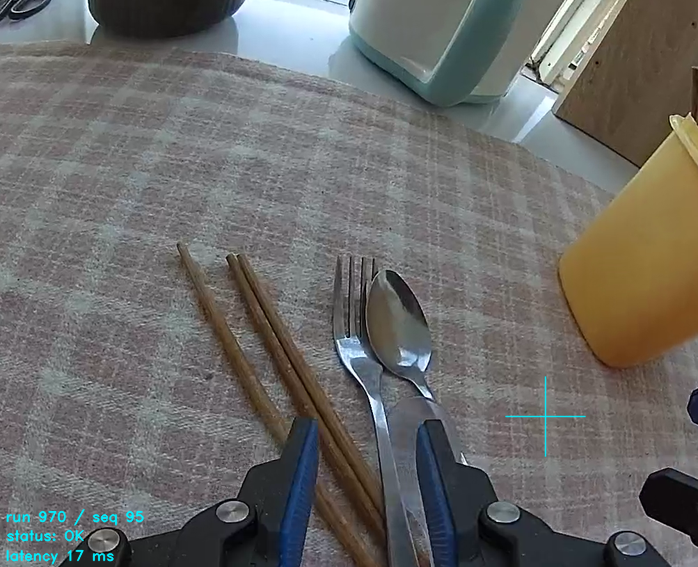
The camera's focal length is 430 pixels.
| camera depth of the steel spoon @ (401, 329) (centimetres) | 19.8 |
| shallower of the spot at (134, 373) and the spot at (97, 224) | spot at (134, 373) |
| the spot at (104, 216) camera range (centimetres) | 19.4 |
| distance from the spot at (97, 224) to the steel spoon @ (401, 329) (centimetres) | 16.1 |
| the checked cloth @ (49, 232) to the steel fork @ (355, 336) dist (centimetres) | 16.6 |
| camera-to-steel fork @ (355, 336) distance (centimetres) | 19.9 |
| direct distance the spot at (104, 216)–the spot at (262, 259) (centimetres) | 8.8 |
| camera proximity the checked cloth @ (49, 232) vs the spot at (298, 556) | spot at (298, 556) |
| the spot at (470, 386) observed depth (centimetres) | 20.5 |
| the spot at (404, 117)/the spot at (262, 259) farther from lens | spot at (404, 117) |
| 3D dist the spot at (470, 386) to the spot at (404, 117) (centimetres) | 20.9 |
